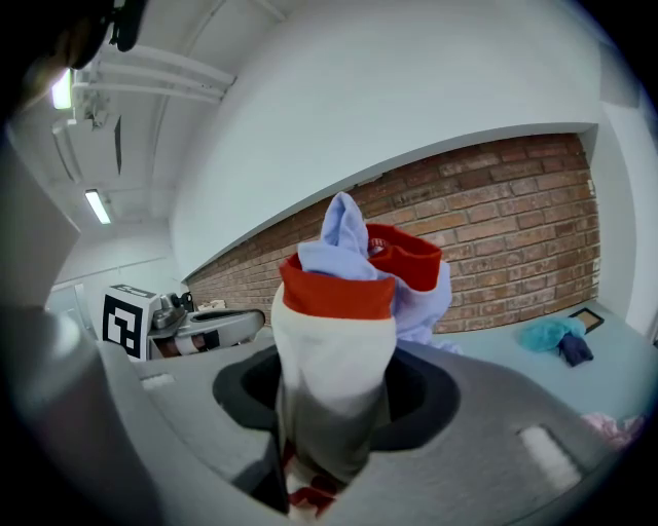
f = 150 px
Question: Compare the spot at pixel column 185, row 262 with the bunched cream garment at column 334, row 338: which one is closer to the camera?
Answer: the bunched cream garment at column 334, row 338

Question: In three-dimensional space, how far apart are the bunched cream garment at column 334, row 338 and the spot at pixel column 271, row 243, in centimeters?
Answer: roughly 95.6 centimeters

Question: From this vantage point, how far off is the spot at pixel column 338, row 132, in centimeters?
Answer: roughly 45.4 centimeters

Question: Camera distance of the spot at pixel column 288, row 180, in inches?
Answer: roughly 23.7 inches

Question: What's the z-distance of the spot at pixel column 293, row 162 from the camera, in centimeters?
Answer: roughly 57.2 centimeters

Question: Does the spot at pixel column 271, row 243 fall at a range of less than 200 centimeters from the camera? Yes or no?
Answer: yes

